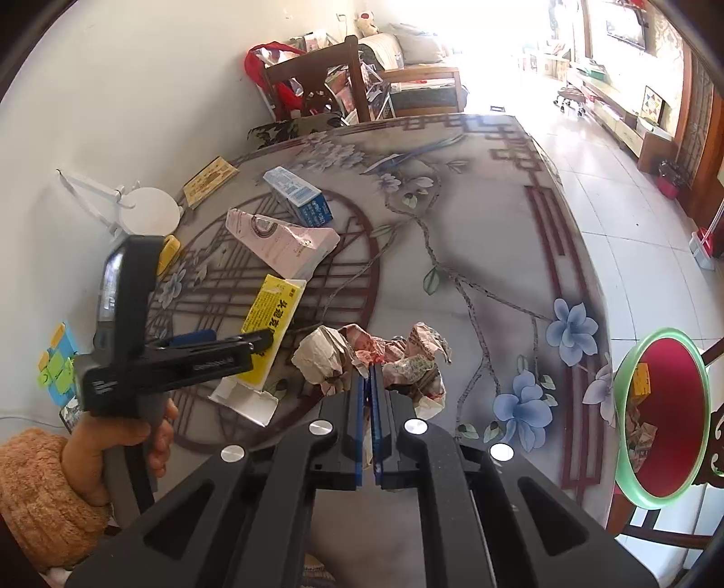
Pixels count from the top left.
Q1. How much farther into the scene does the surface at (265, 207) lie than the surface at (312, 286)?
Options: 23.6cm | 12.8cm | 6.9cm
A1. 12.8cm

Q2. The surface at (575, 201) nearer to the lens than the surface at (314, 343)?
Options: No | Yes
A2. No

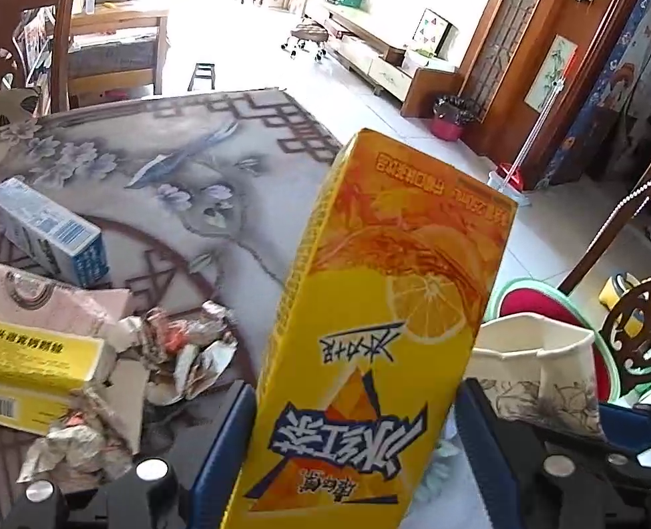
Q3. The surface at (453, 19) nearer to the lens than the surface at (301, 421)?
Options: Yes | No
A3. No

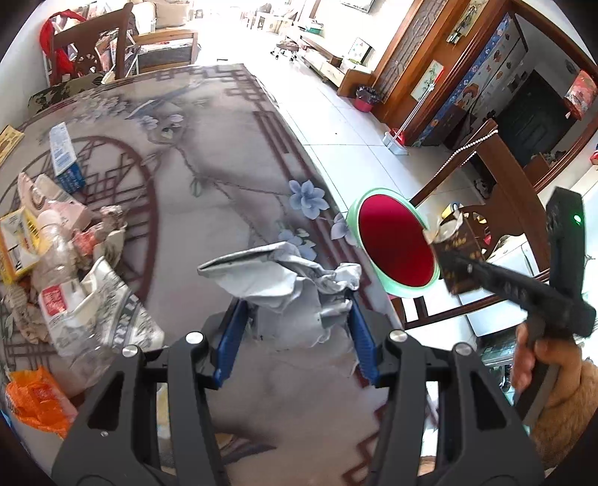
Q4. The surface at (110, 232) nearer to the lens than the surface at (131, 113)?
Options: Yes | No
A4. Yes

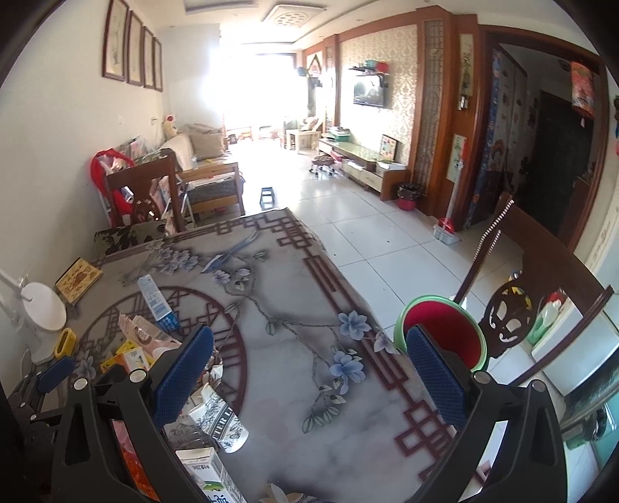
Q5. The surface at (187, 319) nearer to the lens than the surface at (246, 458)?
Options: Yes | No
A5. No

